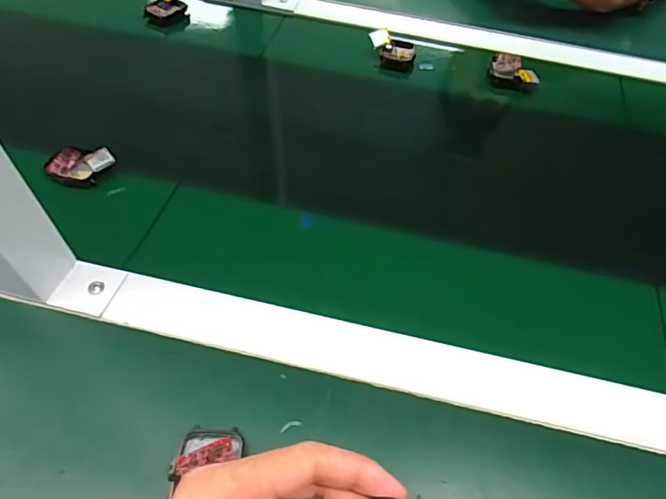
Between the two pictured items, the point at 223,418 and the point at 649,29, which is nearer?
the point at 223,418

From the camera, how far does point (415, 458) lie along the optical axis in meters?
0.30

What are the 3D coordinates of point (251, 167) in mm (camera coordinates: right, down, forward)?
(-130, -133, 811)

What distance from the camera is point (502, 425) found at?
1.002 feet

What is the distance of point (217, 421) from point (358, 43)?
48.3 cm

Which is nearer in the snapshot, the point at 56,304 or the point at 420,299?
the point at 56,304

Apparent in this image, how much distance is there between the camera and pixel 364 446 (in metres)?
0.30

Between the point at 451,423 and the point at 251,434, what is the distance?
4.88 inches

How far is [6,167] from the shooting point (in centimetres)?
29.9

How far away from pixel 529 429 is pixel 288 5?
0.55 meters

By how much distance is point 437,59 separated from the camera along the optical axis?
1.829 feet

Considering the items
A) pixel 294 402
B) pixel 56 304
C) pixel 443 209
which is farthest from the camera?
pixel 443 209

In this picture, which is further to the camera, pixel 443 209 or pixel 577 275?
pixel 443 209

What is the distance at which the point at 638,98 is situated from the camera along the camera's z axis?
0.55 metres

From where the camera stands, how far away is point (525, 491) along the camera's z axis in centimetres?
28.6

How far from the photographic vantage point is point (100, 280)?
1.210ft

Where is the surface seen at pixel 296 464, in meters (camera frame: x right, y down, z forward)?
(-0.016, 0.093, 0.215)

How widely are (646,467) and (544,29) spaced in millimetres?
602

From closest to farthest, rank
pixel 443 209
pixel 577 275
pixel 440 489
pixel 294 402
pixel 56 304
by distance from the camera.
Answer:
1. pixel 440 489
2. pixel 294 402
3. pixel 56 304
4. pixel 577 275
5. pixel 443 209

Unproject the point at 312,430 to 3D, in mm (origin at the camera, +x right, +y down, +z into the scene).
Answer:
(-12, 112, 307)

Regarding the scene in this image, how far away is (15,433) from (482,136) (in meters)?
1.04

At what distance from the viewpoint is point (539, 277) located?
403 mm

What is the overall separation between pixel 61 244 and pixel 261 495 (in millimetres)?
246
